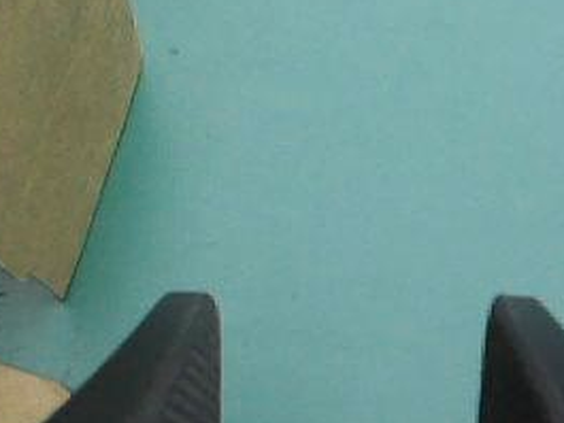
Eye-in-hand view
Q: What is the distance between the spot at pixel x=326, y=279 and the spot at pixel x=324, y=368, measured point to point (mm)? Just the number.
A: 32
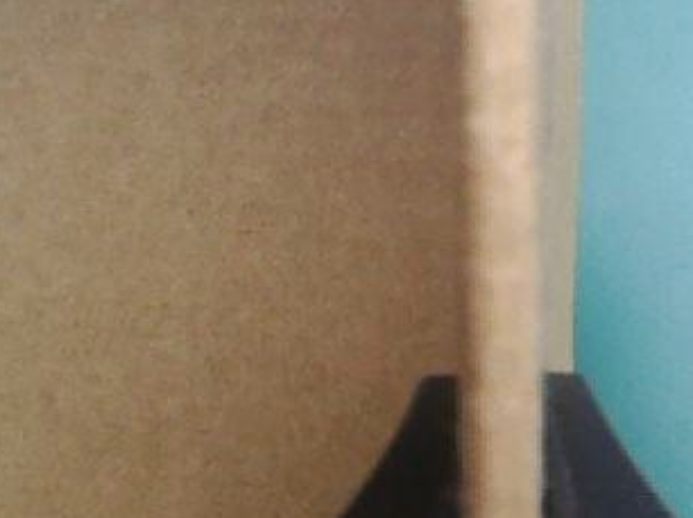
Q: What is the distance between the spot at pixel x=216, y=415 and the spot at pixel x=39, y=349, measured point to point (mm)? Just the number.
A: 31
